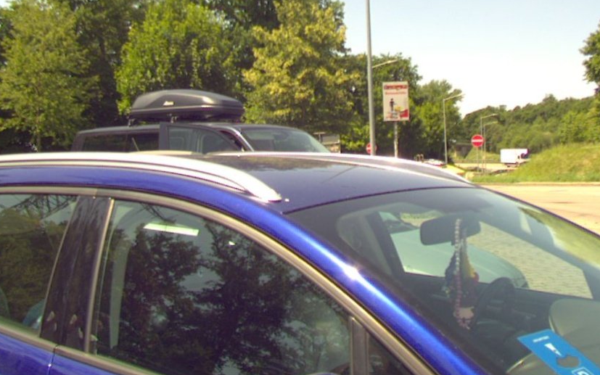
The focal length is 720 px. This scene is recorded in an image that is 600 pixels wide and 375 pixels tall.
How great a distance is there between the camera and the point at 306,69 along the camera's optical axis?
24.2m

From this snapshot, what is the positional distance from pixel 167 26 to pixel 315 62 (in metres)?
12.1

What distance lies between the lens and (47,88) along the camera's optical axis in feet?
103

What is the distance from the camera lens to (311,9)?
25.1 metres

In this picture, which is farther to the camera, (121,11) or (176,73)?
(121,11)

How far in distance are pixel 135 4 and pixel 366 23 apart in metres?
32.4

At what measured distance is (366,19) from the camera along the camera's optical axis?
27145 mm

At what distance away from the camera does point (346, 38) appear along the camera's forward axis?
24087 mm

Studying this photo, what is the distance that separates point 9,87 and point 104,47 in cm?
2323

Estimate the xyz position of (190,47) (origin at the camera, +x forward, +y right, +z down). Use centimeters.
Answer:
(3544, -550, -678)

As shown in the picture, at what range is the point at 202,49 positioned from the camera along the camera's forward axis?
35.1 metres

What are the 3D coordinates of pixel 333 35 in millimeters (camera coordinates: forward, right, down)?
(24354, 1102, -5020)

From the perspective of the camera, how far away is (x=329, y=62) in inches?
963

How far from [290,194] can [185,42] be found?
33958 millimetres

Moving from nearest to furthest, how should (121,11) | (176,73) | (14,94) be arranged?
(14,94) → (176,73) → (121,11)

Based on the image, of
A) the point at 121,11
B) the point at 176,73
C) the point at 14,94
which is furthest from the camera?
the point at 121,11

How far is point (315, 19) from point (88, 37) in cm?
2486

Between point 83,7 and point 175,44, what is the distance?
15.4m

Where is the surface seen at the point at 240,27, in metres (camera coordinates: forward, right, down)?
(72.43, -6.12, -15.80)

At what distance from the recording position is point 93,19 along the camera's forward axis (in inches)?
1675

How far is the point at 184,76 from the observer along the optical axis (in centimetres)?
3400
